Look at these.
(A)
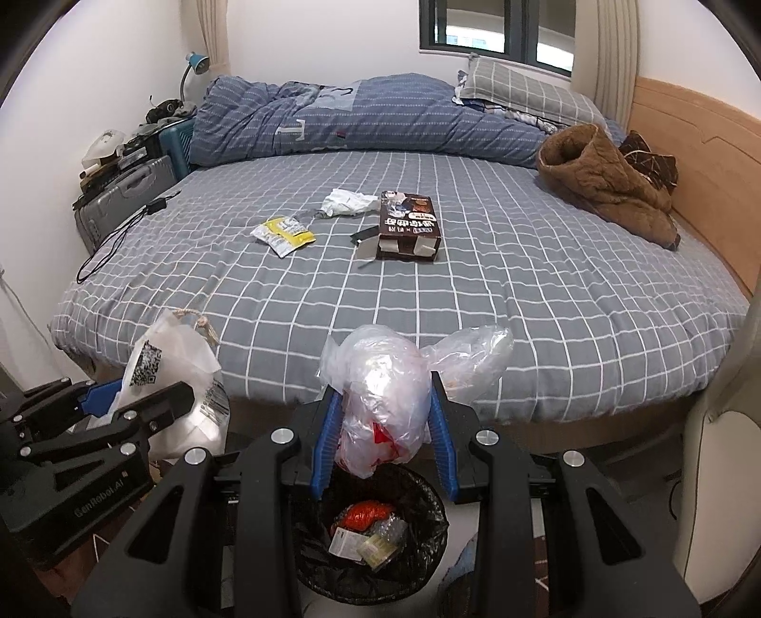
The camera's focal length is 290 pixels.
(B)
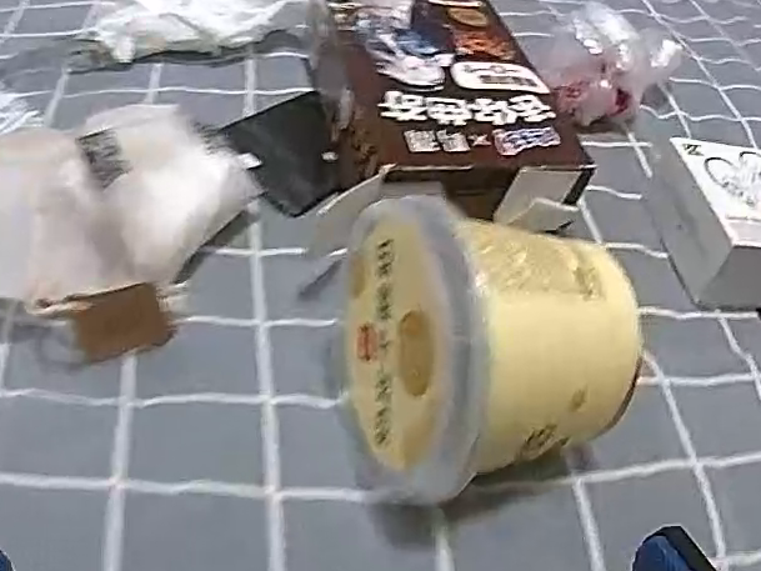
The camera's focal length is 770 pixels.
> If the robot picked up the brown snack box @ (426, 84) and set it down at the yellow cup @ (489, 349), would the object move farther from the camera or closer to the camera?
closer
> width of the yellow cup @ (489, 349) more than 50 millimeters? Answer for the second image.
yes
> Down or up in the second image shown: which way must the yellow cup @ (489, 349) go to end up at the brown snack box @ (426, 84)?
up
